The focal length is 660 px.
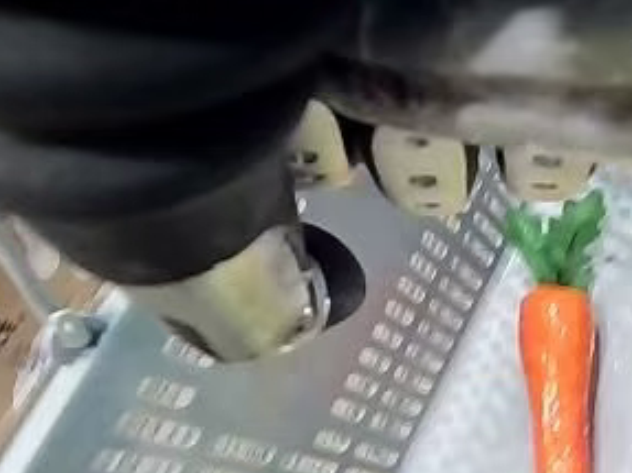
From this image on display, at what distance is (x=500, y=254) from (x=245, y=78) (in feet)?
1.133

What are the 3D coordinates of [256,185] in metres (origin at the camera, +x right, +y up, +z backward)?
(-0.006, 0.006, -0.078)

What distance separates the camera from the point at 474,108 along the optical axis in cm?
6.4

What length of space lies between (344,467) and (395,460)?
4.4cm

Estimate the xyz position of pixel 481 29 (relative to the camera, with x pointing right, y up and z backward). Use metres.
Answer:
(0.016, 0.020, -0.062)

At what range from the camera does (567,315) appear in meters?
0.331

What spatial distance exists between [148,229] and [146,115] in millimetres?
17

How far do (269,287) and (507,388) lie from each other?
297 millimetres

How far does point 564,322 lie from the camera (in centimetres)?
32.9

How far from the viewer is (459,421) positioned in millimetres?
365

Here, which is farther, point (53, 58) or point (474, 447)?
point (474, 447)

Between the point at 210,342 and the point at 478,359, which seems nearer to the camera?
the point at 210,342

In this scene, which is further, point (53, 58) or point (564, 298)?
point (564, 298)

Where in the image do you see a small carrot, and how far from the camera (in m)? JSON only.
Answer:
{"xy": [562, 408], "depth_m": 0.317}

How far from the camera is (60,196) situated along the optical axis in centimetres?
7.0

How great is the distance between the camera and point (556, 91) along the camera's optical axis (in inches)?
2.28

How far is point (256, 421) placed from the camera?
29.1 centimetres

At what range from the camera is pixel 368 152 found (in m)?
0.102
